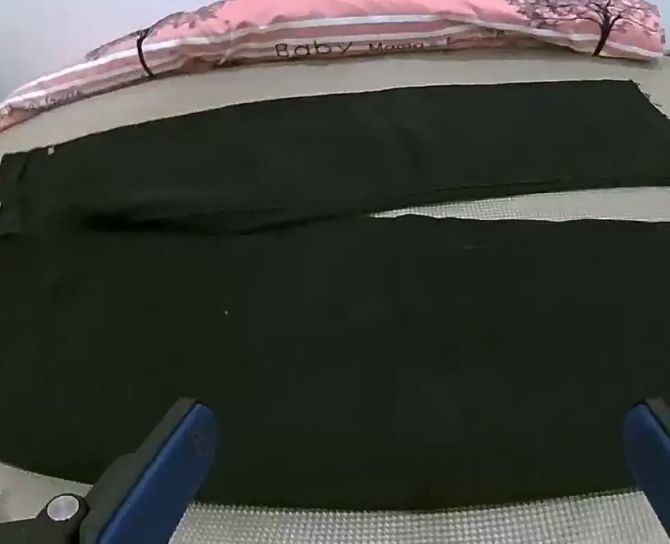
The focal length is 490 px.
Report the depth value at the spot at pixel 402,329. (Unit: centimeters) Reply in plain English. From the lens, the spot at pixel 402,329 is about 26.6 centimeters away.
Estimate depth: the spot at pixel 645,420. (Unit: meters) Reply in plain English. The estimated depth of the spot at pixel 645,420 from the camera is 0.088 meters.
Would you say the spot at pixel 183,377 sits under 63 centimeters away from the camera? yes
